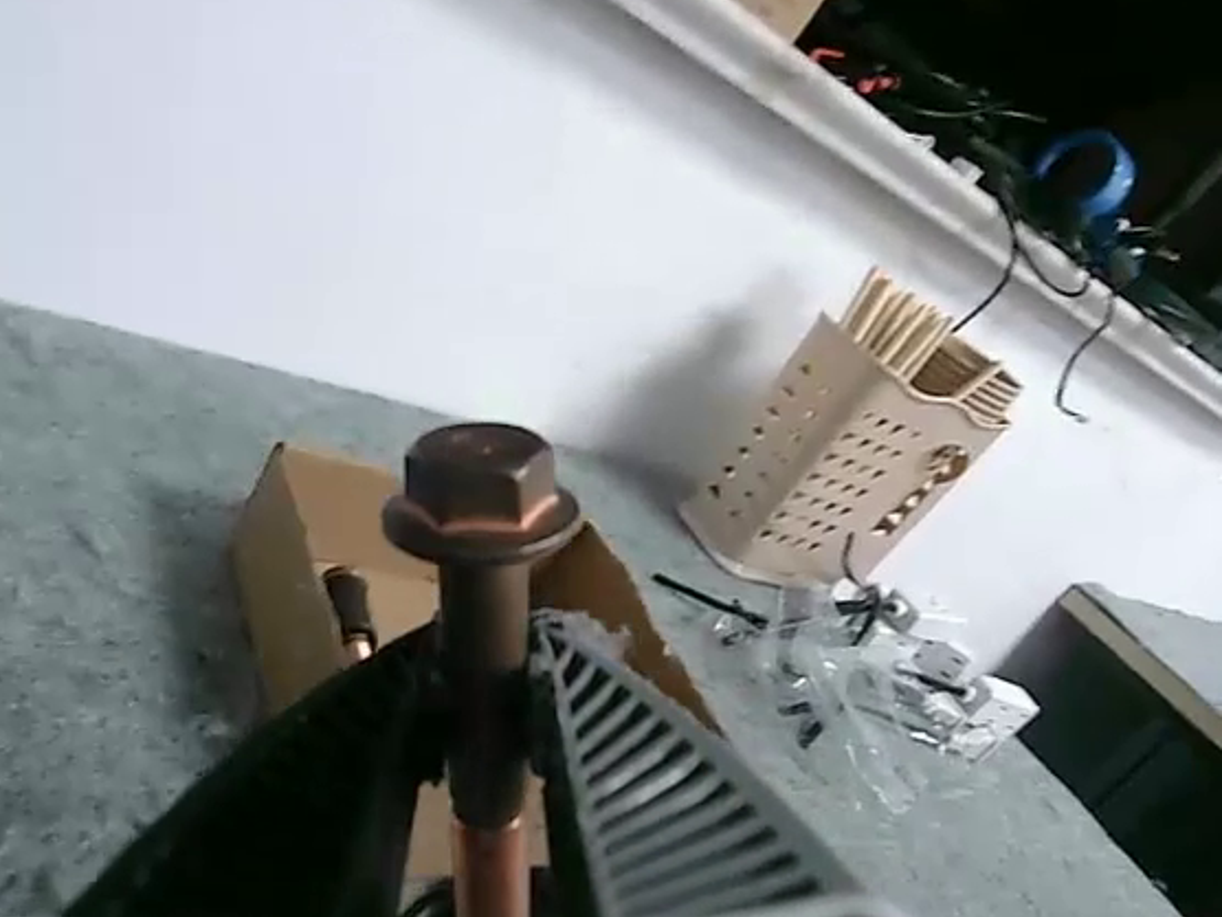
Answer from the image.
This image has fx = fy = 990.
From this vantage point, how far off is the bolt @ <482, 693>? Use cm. Depth: 11.3 cm.
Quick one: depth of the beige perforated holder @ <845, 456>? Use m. Around 0.549 m.
